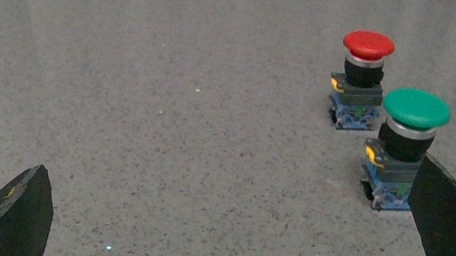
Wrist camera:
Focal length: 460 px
[request] How far from the red-capped button @ 369,46 is the green-capped button @ 417,109?
(A) 4.2 centimeters (B) 2.0 centimeters (C) 9.0 centimeters
[reply] (C) 9.0 centimeters
[request] Tell me the width of the red-capped button @ 369,46 in the real world.
(A) 3.8 centimeters (B) 1.8 centimeters (C) 0.9 centimeters
[reply] (A) 3.8 centimeters
[request] Say the depth of the red-capped button @ 369,46.
(A) 51.1 centimeters (B) 34.9 centimeters (C) 74.8 centimeters
[reply] (B) 34.9 centimeters
[request] Give me the range from the camera to the green-capped button @ 417,109.
(A) 13.9 centimeters (B) 7.1 centimeters (C) 52.7 centimeters (D) 27.0 centimeters
[reply] (D) 27.0 centimeters
